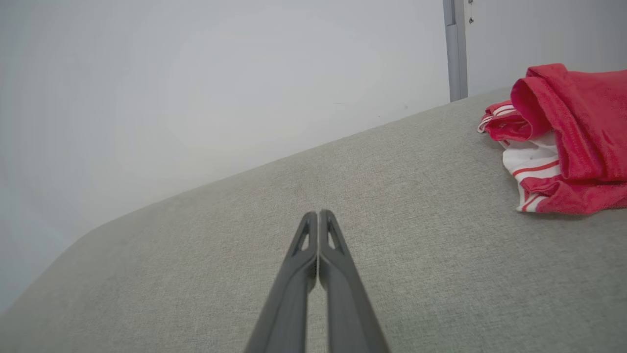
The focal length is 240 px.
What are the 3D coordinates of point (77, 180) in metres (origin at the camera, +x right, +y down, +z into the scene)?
(-0.694, 0.010, 0.693)

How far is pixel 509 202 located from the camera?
200 mm

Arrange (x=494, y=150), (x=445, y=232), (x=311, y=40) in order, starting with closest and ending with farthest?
(x=445, y=232) < (x=494, y=150) < (x=311, y=40)

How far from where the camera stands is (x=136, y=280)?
0.294 m

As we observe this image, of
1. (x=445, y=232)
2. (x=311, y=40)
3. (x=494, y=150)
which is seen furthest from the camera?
(x=311, y=40)

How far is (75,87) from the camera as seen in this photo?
1.801ft

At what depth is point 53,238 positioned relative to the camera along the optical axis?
815mm

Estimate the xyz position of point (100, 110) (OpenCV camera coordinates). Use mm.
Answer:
(-524, -164, 583)

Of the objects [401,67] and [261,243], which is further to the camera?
[401,67]

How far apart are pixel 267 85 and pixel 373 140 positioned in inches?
12.28

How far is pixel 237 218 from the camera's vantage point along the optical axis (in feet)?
1.047

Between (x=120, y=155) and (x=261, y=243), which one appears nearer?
(x=261, y=243)

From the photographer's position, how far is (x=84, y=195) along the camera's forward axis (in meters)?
0.722

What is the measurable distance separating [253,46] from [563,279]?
22.77 inches

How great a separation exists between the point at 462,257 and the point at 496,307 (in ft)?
0.124

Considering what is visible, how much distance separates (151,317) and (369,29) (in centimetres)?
58.8

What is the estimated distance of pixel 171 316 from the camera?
0.761 ft

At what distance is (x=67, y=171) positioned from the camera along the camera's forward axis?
26.73 inches

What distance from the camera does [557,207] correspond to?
16.3 centimetres

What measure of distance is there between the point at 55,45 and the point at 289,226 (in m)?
0.664

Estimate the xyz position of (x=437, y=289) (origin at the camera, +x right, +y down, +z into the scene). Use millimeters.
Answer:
(86, 79, 169)

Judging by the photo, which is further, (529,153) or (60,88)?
(60,88)

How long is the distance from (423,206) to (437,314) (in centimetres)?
9.6
